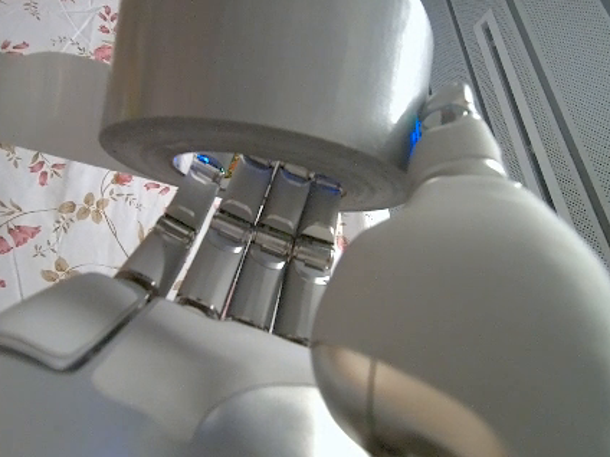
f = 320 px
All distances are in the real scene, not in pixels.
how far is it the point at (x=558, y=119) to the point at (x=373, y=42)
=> 1375 mm
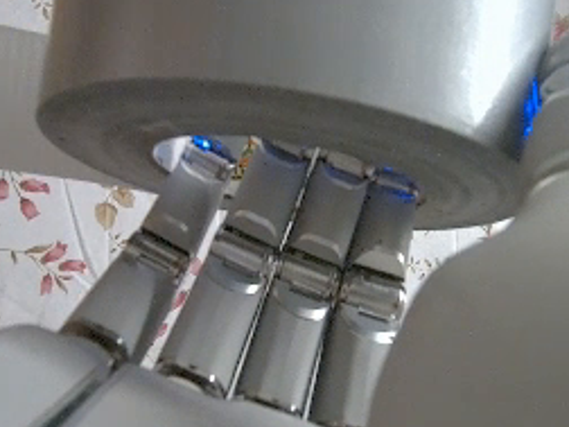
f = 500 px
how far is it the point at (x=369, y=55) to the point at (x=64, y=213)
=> 464 mm
